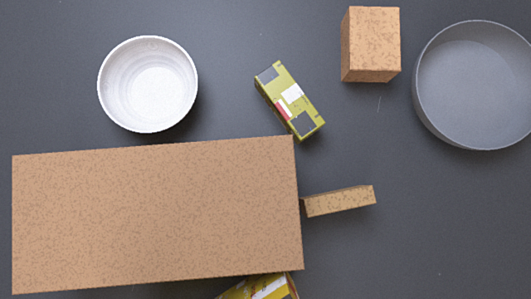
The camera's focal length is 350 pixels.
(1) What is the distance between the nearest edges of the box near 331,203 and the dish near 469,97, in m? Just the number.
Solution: 0.082
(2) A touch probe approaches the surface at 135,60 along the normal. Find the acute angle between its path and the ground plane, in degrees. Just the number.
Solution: 40
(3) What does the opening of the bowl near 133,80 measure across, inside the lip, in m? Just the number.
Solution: 0.086
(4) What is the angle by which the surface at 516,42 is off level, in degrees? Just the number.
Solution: 83
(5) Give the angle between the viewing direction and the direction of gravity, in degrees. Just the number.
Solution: 6
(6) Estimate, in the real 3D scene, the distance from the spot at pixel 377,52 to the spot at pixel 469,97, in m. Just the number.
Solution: 0.112
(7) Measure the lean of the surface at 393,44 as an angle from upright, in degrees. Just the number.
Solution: 90
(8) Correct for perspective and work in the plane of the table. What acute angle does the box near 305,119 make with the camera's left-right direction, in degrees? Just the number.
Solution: 55
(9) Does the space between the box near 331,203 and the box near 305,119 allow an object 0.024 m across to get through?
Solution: Yes
